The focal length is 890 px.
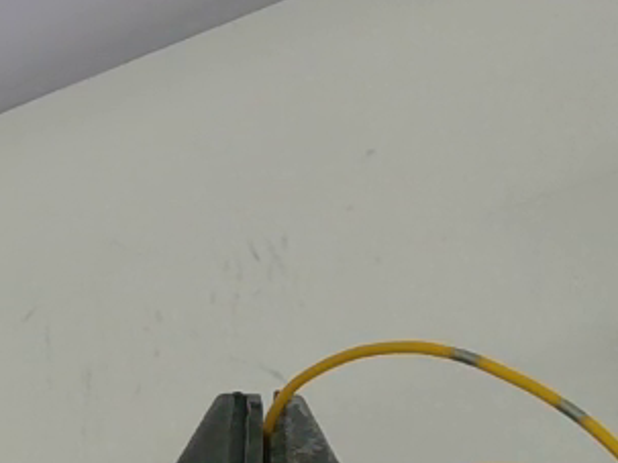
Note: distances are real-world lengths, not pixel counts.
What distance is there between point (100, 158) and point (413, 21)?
0.244 meters

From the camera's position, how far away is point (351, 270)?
0.527 meters

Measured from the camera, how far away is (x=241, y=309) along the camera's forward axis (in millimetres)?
533

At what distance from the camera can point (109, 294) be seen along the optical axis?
0.574m

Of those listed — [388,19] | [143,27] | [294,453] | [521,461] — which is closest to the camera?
[294,453]

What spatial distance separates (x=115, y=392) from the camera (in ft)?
1.727

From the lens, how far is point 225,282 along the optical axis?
550 millimetres

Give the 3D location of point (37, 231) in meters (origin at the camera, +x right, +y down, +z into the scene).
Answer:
(-0.195, 0.001, 0.631)

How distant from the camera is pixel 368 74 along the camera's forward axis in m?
0.617

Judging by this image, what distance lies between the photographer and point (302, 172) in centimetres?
58.3

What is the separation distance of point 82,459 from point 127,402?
0.042 metres

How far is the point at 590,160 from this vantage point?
52.2 cm

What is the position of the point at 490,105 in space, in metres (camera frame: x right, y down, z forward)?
(0.113, -0.078, 0.569)

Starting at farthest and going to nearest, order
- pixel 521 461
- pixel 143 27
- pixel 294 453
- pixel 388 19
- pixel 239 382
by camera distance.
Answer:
pixel 143 27, pixel 388 19, pixel 239 382, pixel 521 461, pixel 294 453

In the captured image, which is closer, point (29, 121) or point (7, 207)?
point (7, 207)

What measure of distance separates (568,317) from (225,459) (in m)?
0.388

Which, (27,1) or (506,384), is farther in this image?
(27,1)

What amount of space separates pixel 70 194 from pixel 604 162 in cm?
36.4

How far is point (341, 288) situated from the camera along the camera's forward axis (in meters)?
0.521

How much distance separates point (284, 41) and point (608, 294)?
12.43 inches

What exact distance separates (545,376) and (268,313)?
165 mm

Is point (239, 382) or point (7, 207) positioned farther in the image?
point (7, 207)

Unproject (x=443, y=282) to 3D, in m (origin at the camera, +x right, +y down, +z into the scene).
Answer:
(0.075, 0.030, 0.502)
